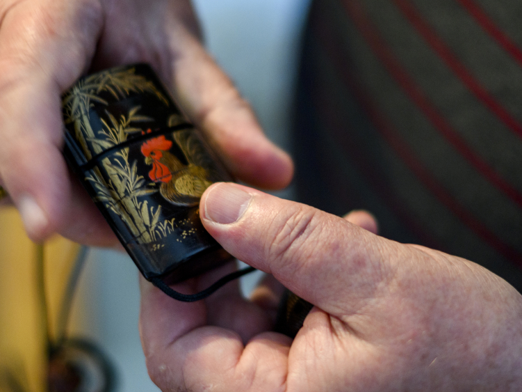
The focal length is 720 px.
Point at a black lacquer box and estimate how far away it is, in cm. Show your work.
Location: (144, 169)
Edges: (99, 72), (192, 274)
Span in the image = √((192 - 99)² + (274 - 72)²) = 222 px
True span ≈ 7.7 cm
Distance = focal length × true span / span in the image = 720 × 7.7 / 222 = 25.0 cm
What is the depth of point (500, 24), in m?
0.305
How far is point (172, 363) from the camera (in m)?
0.240
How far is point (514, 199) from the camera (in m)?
0.294
